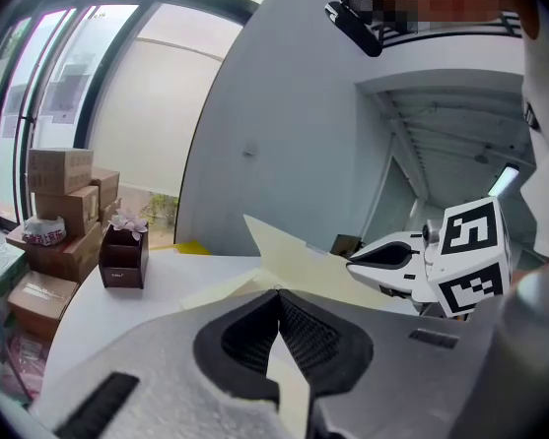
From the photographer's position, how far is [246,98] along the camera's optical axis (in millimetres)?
810

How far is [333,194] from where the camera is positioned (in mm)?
1475

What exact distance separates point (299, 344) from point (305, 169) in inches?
49.72

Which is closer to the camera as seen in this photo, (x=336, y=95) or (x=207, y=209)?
(x=207, y=209)

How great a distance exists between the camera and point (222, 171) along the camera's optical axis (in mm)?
919

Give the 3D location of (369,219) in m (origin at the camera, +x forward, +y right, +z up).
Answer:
(2.006, 1.416, -0.011)

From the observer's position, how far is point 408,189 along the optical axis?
2.927m

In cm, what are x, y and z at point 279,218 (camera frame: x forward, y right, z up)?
(125.7, 4.2, 1.2)

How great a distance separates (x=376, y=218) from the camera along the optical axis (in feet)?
7.664

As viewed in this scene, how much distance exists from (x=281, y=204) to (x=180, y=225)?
2.535 feet

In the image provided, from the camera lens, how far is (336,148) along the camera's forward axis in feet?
4.234

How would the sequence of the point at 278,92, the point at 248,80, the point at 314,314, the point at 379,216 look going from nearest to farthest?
1. the point at 314,314
2. the point at 248,80
3. the point at 278,92
4. the point at 379,216

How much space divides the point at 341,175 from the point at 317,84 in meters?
0.903

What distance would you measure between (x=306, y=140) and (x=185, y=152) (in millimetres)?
974

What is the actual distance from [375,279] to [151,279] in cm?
47.9

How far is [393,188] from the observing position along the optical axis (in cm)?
240.4

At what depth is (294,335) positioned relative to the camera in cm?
8.3

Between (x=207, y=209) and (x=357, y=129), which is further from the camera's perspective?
(x=357, y=129)

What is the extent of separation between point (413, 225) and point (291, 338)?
5555 millimetres

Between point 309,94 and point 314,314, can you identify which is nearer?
point 314,314

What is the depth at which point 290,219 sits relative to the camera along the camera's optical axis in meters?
1.321

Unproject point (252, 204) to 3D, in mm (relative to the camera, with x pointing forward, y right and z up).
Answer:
(1103, -163, 115)

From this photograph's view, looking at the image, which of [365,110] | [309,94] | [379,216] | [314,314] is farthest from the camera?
[379,216]
